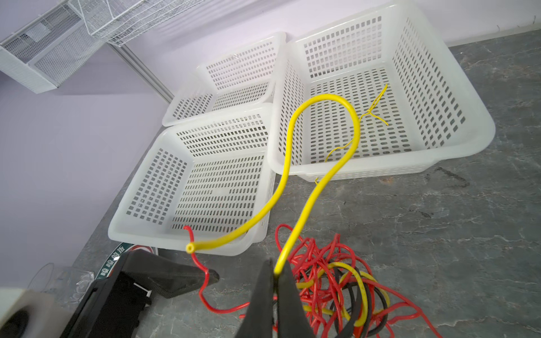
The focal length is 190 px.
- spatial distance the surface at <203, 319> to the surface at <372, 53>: 0.602 m.
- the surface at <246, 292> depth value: 0.071 m.
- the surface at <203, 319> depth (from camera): 0.321 m.
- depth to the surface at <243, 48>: 0.564 m.
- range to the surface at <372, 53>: 0.430 m.
